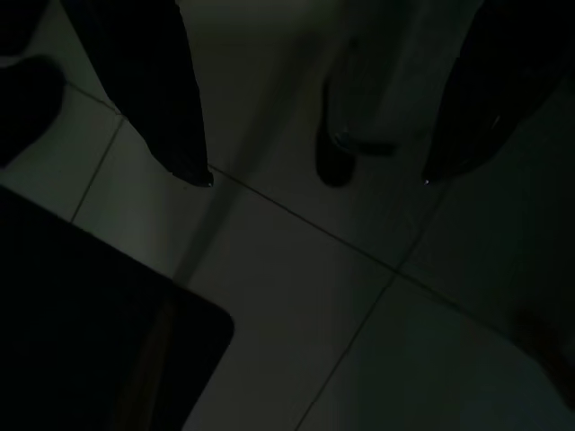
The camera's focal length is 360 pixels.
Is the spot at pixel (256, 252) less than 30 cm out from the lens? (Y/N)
N
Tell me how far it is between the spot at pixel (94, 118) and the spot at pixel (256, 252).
Measured in 3D, the distance from the spot at pixel (94, 118) to the spot at pixel (256, 252) is 37.1 cm.
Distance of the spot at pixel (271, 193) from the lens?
The spot at pixel (271, 193) appears at a camera distance of 62.9 cm.
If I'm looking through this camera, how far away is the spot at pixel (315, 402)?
The camera is separated from the spot at pixel (315, 402) by 68.3 cm.
